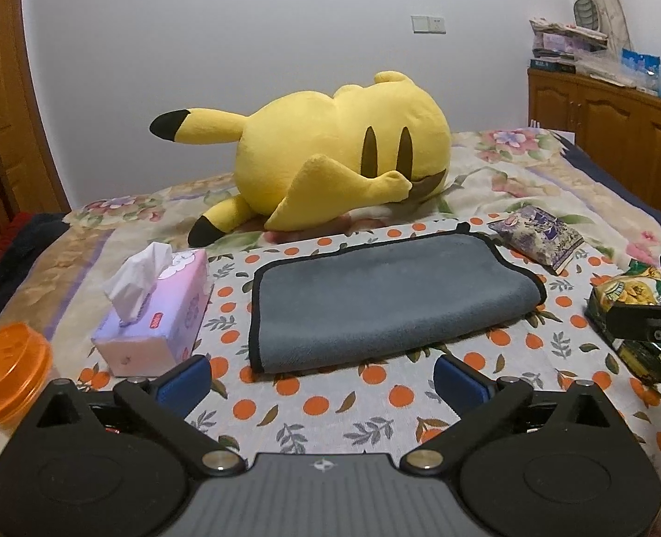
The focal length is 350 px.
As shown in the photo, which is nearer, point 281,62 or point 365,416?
point 365,416

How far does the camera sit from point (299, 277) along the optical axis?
407 mm

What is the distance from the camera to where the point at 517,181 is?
66.5cm

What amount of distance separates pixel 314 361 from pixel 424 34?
1.645m

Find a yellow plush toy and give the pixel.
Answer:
[340, 165]

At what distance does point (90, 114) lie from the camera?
1.277 metres

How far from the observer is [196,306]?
0.357 meters

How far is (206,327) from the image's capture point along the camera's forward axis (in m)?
0.363

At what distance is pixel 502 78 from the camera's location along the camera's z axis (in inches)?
57.46

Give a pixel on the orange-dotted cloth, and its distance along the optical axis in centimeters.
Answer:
(368, 407), 25.9 centimeters

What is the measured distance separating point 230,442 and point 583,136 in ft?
5.763

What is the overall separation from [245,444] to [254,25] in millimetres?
1584

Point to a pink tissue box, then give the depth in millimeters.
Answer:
[159, 314], 296 millimeters

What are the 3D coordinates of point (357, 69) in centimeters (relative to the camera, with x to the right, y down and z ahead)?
(12.5, -91.4, 140.0)

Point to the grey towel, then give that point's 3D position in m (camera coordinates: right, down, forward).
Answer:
(387, 300), at (0.057, 0.032, 0.344)

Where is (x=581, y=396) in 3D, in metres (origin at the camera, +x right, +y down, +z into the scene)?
(0.073, 0.036, 0.076)

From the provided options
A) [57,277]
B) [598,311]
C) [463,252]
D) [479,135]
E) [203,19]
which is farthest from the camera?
[203,19]

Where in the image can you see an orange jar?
(8, 370)

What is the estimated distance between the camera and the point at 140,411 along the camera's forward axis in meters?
0.072

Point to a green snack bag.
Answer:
[633,300]

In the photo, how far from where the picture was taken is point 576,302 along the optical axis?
320 millimetres

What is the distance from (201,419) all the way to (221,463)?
23.9cm

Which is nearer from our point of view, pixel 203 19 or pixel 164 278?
pixel 164 278
